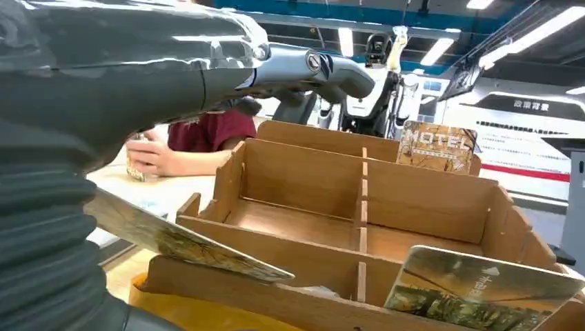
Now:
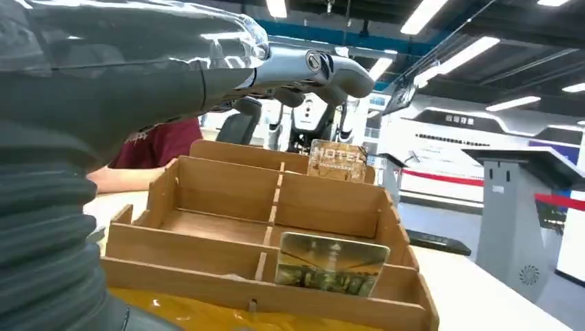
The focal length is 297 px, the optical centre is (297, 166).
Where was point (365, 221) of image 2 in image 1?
[471, 223]
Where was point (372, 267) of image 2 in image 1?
[542, 303]
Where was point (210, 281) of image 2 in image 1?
[300, 298]
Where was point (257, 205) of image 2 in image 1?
[336, 198]
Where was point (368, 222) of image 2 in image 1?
[475, 224]
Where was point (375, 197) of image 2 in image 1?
[485, 193]
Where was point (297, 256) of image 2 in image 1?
[426, 277]
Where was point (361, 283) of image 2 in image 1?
[517, 322]
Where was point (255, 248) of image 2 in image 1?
[351, 256]
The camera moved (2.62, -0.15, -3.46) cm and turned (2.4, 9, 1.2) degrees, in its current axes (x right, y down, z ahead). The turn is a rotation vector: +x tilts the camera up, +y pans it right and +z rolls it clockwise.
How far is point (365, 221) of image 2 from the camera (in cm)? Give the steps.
In image 1: (471, 223)
Lens distortion: small
With the camera's turn undone = (471, 223) rotated by (-2.4, -9, -1.2) degrees = (415, 228)
Parallax in x = 415 - 365 = 50 px
Pixels from centre = 415 - 297 = 118 px
Depth = (focal length * move right - pixels from centre * move ahead) / parallax = (297 * 2.62 - 118 * (-3.46)) / 50 = (778.14 - (-408.28)) / 50 = 1186.42 / 50 = 23.7 cm
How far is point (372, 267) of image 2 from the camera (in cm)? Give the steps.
In image 1: (542, 303)
Lens distortion: small
With the camera's turn undone = (542, 303) rotated by (-2.4, -9, -1.2) degrees = (478, 298)
Parallax in x = 478 - 372 = 106 px
Pixels from centre = 478 - 297 = 181 px
Depth = (focal length * move right - pixels from centre * move ahead) / parallax = (297 * 2.62 - 181 * (-3.46)) / 106 = (778.14 - (-626.26)) / 106 = 1404.4 / 106 = 13.2 cm
